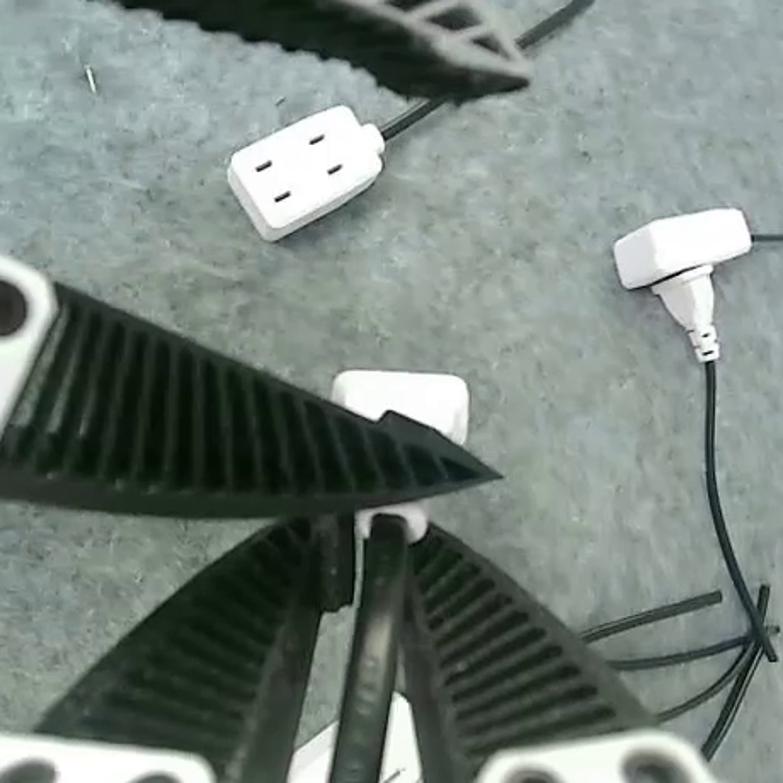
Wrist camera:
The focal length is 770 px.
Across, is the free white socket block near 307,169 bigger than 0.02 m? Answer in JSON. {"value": true}
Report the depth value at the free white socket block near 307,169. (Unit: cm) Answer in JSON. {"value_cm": 26.7}
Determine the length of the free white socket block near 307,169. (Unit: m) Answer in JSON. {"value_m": 0.057}
